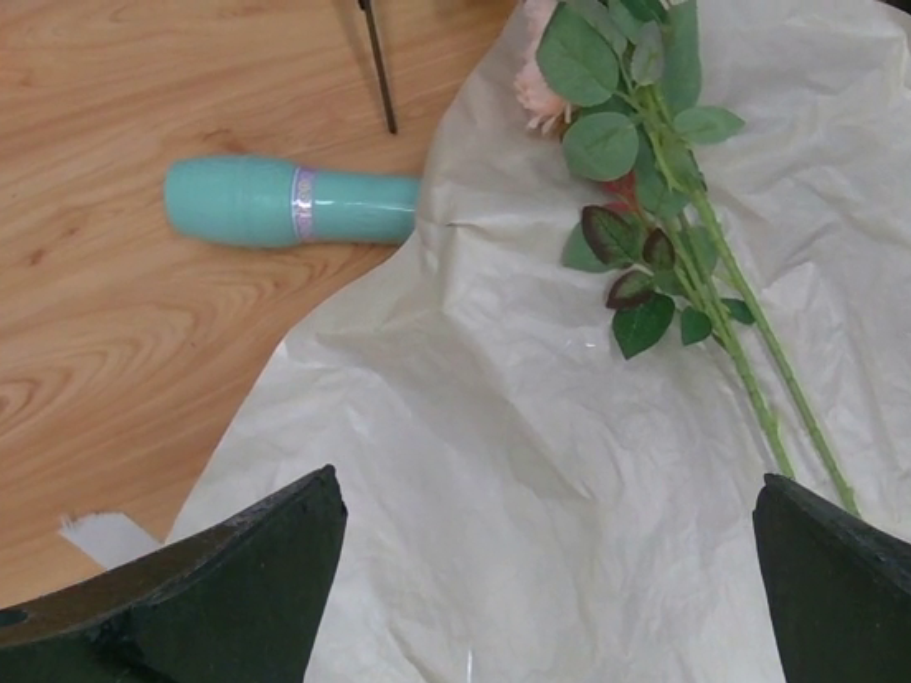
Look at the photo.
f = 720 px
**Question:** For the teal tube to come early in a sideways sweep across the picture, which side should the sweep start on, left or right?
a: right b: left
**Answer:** b

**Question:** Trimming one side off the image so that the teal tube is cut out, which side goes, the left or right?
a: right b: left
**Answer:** b

